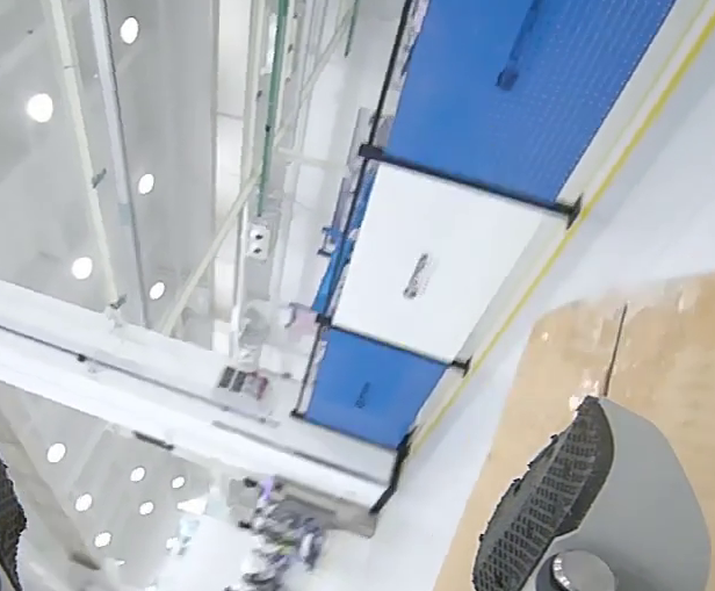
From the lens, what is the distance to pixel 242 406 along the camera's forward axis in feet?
14.453

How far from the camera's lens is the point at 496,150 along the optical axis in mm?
2934

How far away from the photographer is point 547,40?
2.573 m

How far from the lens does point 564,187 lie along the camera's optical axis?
2.990m

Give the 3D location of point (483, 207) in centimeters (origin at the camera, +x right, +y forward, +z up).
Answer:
(60.9, 315.6, 43.8)

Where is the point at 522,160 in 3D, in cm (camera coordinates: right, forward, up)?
(75.0, 294.1, 62.5)

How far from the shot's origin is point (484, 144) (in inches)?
115.31

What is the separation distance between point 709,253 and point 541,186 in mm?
1317

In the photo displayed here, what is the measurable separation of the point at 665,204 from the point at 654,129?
0.499 meters

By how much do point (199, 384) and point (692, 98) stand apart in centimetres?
358.0

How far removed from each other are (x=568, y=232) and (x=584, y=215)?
0.164m

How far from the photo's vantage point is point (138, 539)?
5942 mm

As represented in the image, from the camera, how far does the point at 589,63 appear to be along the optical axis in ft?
8.546

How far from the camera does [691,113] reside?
7.314 feet

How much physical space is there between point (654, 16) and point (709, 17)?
195 mm

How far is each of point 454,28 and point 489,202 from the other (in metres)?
0.873

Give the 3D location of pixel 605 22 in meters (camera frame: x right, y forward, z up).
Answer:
(0.948, 2.495, 1.058)

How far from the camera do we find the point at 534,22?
2543mm
